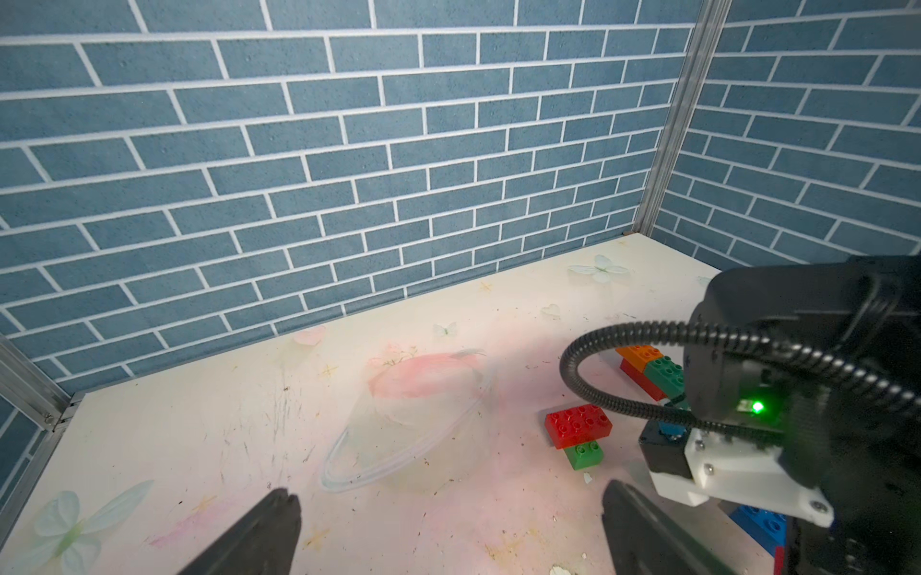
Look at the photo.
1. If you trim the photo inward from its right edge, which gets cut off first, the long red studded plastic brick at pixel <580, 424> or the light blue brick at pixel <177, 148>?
the long red studded plastic brick
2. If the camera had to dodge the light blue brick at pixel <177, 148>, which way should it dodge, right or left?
right
